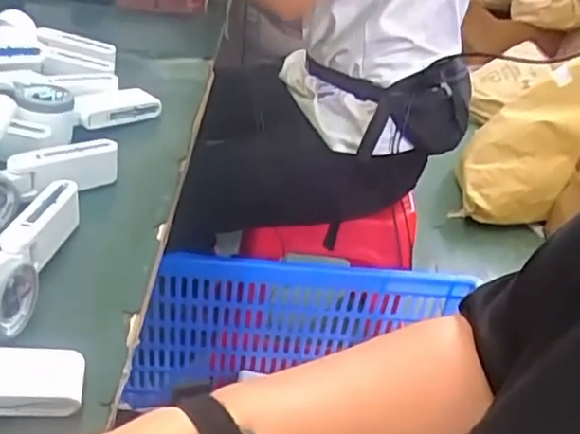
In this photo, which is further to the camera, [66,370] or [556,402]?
[66,370]

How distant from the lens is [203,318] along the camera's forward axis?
1.160 m

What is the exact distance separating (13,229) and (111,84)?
292 millimetres

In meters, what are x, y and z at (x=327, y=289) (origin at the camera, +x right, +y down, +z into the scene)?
(0.061, 0.125, 1.131)

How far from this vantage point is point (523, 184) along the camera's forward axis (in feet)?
6.255

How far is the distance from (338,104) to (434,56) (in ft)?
0.512

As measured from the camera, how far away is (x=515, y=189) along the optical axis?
191.1 centimetres

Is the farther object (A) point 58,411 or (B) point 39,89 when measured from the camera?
(B) point 39,89

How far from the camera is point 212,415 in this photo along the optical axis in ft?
1.093

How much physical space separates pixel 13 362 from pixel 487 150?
1735 millimetres

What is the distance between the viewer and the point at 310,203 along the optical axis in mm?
1089

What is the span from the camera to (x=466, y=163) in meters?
1.953

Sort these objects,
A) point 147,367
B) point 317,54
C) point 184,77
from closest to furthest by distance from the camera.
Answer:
point 184,77, point 317,54, point 147,367

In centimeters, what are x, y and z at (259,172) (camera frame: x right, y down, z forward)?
(-5.0, -6.8, 102.9)

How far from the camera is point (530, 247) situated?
1.907 meters

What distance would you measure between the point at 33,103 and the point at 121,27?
19.14 inches

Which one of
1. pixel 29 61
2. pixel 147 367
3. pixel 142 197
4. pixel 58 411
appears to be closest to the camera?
pixel 58 411

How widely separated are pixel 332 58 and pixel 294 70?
0.400 ft

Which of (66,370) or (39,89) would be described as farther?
(39,89)

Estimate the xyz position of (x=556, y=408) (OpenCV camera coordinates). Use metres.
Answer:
(0.111, 0.081, 0.284)

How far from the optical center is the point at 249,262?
1.081 m

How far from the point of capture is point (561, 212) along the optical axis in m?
1.816

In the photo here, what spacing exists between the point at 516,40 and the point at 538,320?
2585 millimetres
